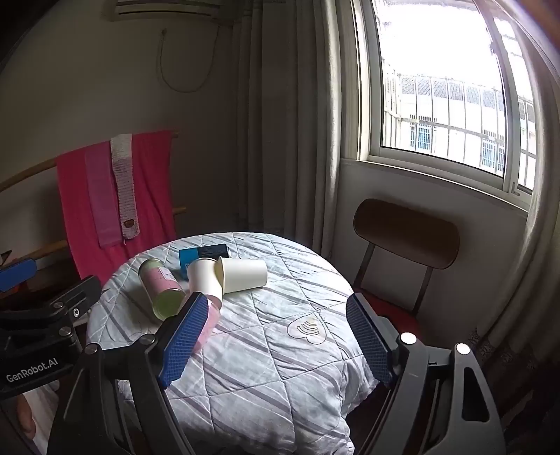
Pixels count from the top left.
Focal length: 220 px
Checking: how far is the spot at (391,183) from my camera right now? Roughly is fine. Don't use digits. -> Seven hundred sixty-seven millimetres.
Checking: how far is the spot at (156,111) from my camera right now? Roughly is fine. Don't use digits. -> One thousand one hundred three millimetres.
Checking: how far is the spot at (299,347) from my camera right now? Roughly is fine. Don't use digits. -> Two hundred eighty-six millimetres.
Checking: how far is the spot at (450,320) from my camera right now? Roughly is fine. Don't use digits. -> Six hundred eighteen millimetres.
